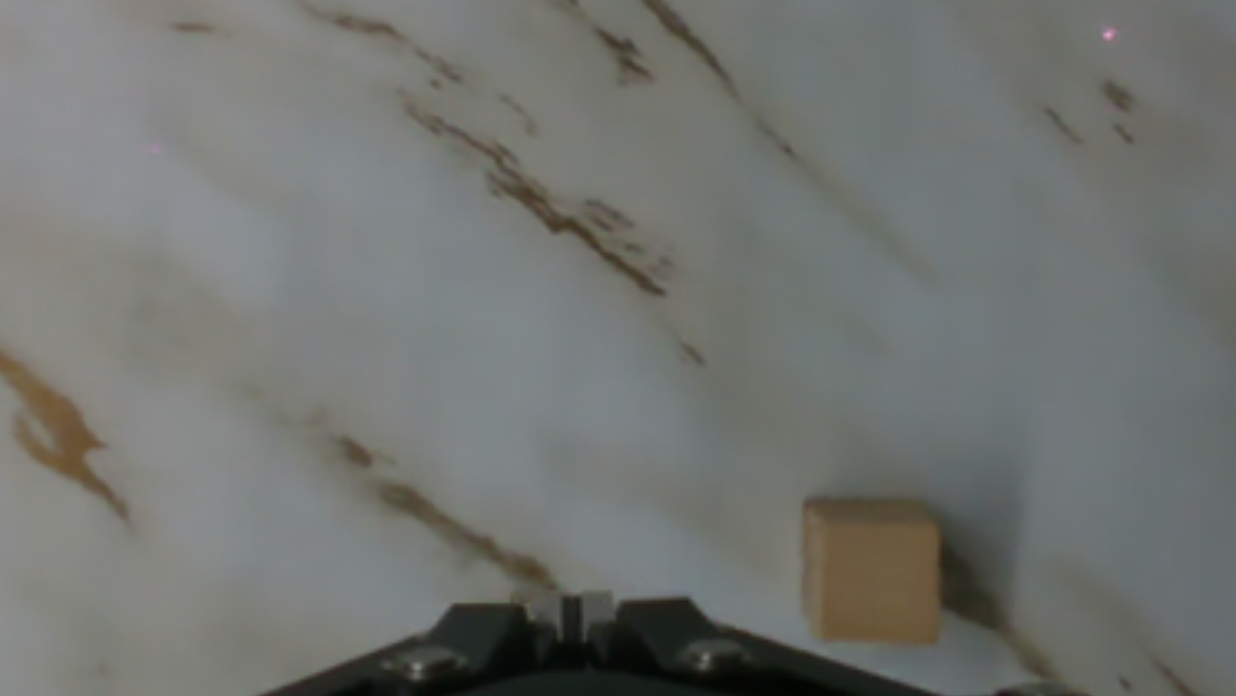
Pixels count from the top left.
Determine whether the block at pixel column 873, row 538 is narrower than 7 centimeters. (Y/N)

Y

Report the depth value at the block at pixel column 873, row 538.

approx. 373 millimeters

